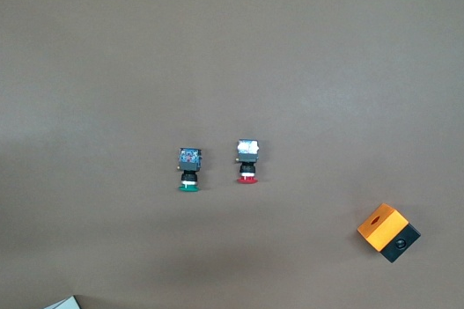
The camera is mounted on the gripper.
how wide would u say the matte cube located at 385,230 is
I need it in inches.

3.5 in

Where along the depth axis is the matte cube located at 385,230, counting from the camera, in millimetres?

581 mm

